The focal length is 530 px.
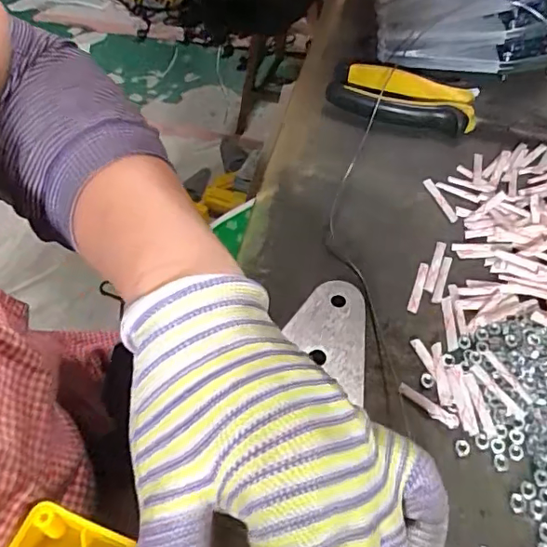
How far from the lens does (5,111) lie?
282mm

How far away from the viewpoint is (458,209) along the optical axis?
32.5 cm

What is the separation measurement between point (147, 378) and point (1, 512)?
8.4 centimetres

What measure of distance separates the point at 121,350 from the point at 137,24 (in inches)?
62.81

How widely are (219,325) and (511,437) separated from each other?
0.153 metres

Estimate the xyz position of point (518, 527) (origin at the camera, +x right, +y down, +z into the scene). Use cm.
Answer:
(10.8, 10.9, 23.5)

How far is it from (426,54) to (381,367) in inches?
9.92

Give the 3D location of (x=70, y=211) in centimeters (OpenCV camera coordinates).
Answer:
(-9.9, -3.3, 26.9)

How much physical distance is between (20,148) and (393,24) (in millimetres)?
278

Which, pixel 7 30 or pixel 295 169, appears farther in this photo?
pixel 295 169

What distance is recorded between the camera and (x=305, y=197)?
33.6 centimetres

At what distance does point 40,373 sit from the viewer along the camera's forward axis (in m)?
0.257

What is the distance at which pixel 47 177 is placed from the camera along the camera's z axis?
0.272m

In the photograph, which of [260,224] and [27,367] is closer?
[27,367]

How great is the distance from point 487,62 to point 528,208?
0.439 feet

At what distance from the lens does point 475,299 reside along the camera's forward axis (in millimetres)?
289

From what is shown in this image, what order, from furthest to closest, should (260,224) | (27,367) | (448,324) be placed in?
(260,224) → (448,324) → (27,367)

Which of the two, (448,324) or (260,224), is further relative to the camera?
(260,224)

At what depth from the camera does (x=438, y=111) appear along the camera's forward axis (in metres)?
0.352

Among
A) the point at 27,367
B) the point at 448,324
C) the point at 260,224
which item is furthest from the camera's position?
the point at 260,224

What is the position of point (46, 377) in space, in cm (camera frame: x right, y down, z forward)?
(-10.3, 4.5, 26.1)

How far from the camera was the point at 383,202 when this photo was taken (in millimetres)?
332

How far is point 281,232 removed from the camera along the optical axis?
1.067 feet
